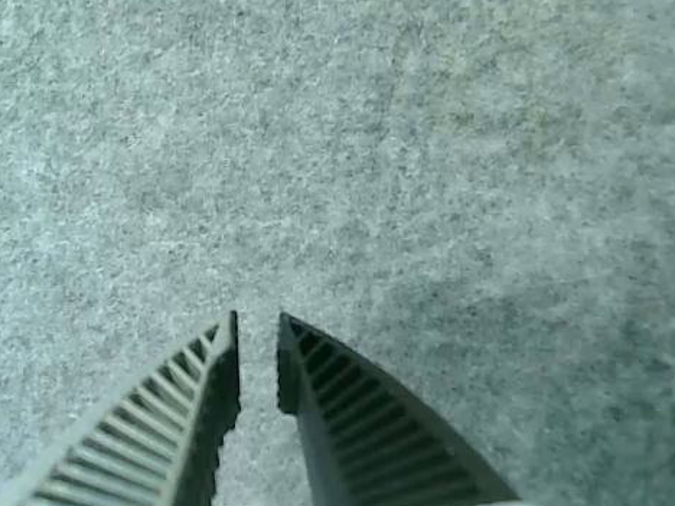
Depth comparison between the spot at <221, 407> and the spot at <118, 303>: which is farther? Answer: the spot at <118, 303>
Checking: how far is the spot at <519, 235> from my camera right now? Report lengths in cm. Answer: around 16.2 cm
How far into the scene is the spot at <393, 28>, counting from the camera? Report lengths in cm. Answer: around 18.0 cm
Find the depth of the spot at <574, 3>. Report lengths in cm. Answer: around 17.0 cm
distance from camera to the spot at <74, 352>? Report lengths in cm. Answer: around 18.4 cm
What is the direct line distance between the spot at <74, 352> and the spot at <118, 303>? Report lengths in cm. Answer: around 1.9 cm
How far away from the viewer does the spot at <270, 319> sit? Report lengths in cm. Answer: around 17.2 cm
